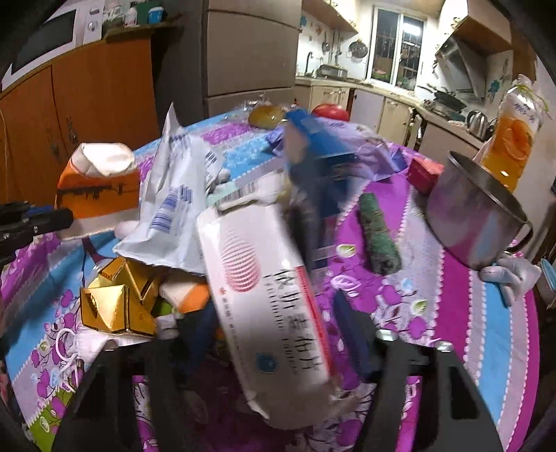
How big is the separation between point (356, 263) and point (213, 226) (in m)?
0.12

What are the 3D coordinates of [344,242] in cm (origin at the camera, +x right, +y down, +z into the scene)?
(6.0, 0.5, 18.8)

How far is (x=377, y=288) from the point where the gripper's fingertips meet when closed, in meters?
0.08

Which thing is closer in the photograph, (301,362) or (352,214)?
(301,362)

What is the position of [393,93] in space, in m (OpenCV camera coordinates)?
(1.556, -1.950, 2.075)

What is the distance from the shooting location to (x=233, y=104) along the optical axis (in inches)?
26.93

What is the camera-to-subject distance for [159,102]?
729 mm

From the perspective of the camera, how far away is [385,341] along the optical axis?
2.74 inches

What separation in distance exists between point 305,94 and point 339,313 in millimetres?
1589

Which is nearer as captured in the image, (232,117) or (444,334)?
(444,334)

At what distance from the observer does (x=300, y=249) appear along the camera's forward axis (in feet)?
0.34

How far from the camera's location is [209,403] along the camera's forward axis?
0.304 feet

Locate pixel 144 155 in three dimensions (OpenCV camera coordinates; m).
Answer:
(-0.247, -0.151, 0.317)

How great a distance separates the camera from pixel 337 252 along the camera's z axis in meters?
0.18

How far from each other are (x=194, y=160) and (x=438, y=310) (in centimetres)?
23.2

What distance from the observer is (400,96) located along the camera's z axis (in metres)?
2.01

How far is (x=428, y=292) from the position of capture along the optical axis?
152 mm

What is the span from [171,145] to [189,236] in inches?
2.86

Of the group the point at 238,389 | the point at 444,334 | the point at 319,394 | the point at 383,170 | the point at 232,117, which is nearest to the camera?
the point at 319,394

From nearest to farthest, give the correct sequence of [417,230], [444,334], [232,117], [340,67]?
[444,334], [417,230], [232,117], [340,67]

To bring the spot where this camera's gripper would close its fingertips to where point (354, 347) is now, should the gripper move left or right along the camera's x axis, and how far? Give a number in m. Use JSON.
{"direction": "right", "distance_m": 0.031}

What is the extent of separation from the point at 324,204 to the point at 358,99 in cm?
294.1

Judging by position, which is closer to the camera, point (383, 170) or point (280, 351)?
point (280, 351)

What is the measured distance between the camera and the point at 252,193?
108 mm

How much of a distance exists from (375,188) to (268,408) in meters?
0.27

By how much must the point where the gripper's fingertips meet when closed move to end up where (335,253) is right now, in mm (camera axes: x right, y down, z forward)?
(48, -22, 49)

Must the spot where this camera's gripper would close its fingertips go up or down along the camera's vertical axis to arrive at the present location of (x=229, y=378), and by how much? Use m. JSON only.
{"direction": "down", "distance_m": 0.049}
